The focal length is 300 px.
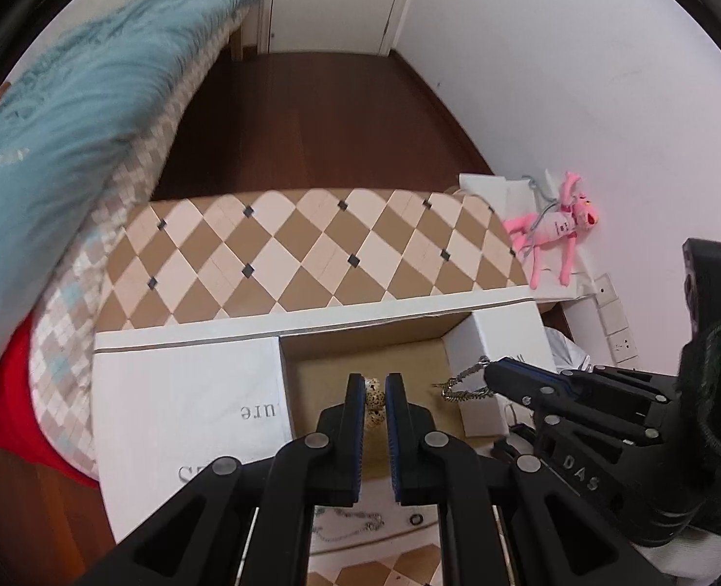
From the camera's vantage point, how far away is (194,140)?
1.002 meters

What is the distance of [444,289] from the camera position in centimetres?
35.1

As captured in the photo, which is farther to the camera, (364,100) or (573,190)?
(364,100)

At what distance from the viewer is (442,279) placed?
35.7cm

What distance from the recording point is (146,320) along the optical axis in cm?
26.7

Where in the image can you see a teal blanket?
[68,109]

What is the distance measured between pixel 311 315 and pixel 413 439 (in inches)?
9.42

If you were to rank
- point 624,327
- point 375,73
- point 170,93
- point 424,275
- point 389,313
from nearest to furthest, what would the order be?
point 389,313 → point 424,275 → point 170,93 → point 624,327 → point 375,73

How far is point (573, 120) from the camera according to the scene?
24.93 inches

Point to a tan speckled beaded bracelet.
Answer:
(374,402)

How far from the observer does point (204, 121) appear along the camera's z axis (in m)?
1.065

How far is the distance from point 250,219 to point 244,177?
0.742m

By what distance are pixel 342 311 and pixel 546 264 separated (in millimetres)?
734

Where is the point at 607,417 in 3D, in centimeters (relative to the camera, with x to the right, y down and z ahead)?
(11.0, 5.5, 9.0)

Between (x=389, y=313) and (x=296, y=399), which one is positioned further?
(x=389, y=313)

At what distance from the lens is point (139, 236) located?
306mm

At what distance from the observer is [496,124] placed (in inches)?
38.73

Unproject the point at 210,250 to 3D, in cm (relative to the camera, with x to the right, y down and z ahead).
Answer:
(-17.6, -5.0, 31.7)

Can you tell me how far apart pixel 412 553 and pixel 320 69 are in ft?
6.689
